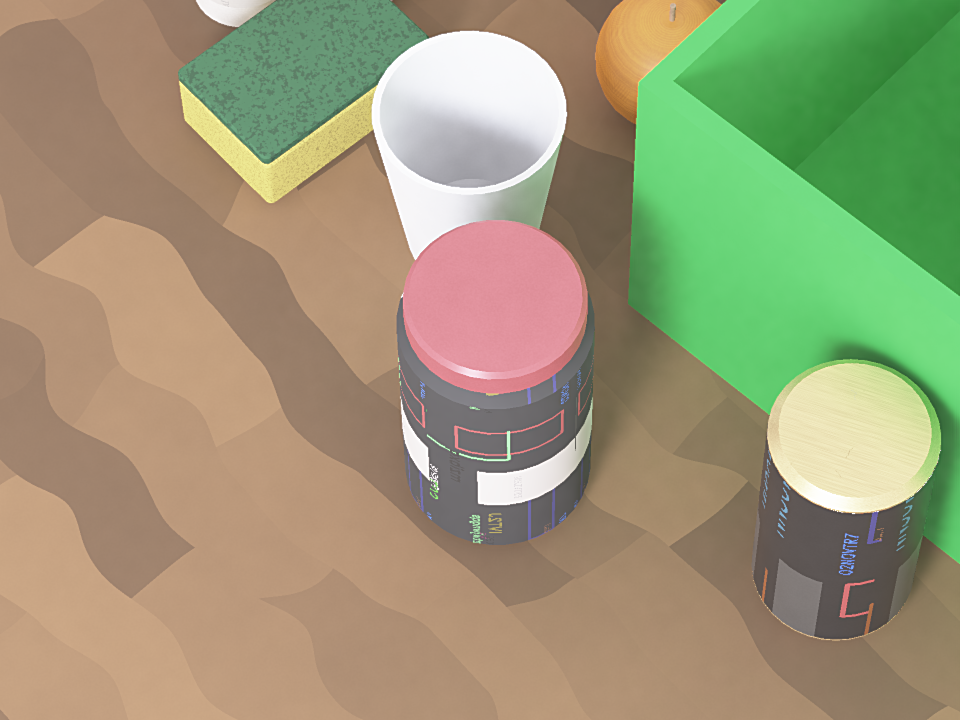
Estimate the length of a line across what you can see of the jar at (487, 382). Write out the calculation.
Physical size: about 7.5 cm
Opposite edges: (400, 382), (592, 382)
Apparent size = 592 - 400 = 192 px
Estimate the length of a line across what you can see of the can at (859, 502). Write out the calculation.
Physical size: about 6.5 cm
Opposite edges: (761, 483), (926, 516)
Apparent size = sqrt((926 - 761)^2 + (516 - 483)^2) = 168 px
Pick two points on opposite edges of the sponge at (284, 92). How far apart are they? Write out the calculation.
Physical size: about 10.0 cm
Opposite edges: (212, 146), (399, 9)
Apparent size = sqrt((399 - 212)^2 + (146 - 9)^2) = 232 px
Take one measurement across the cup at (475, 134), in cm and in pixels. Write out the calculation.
Physical size: about 7.7 cm
Opposite edges: (382, 158), (565, 112)
Apparent size = sqrt((565 - 382)^2 + (158 - 112)^2) = 189 px
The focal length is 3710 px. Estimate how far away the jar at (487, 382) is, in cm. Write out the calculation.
Depth = focal length * physical size / apparent size = 3710 * 7.5 / 192 = 144.9 cm
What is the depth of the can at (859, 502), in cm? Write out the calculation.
Depth = focal length * physical size / apparent size = 3710 * 6.5 / 168 = 143.5 cm
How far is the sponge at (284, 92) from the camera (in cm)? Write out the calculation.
Depth = focal length * physical size / apparent size = 3710 * 10.0 / 232 = 159.9 cm
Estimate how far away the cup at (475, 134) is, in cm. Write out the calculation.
Depth = focal length * physical size / apparent size = 3710 * 7.7 / 189 = 151.1 cm
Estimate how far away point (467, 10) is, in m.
1.65
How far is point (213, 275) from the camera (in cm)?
158.7
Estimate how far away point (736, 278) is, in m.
1.49
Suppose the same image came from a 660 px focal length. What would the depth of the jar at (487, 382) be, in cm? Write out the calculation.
Depth = focal length * physical size / apparent size = 660 * 7.5 / 192 = 25.8 cm
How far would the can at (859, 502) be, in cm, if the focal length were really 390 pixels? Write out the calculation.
Depth = focal length * physical size / apparent size = 390 * 6.5 / 168 = 15.1 cm
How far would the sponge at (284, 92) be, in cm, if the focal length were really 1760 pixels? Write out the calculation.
Depth = focal length * physical size / apparent size = 1760 * 10.0 / 232 = 75.9 cm
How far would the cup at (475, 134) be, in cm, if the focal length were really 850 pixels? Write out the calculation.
Depth = focal length * physical size / apparent size = 850 * 7.7 / 189 = 34.6 cm
